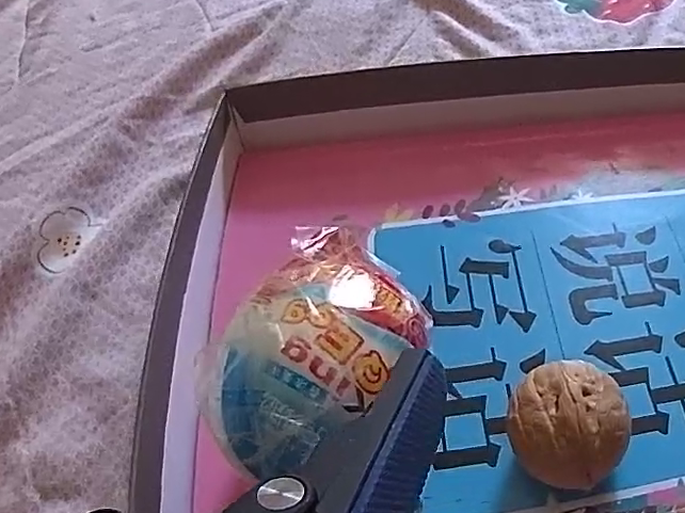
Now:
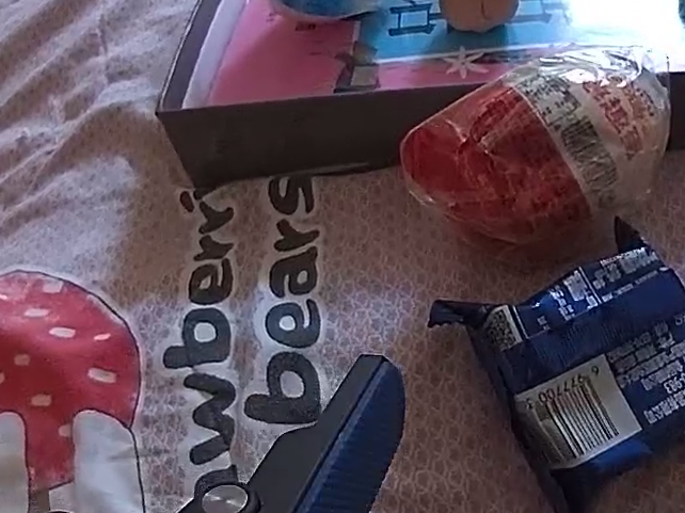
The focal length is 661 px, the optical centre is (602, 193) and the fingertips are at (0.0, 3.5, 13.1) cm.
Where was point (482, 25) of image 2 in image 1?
[583, 484]
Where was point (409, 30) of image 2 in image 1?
[462, 458]
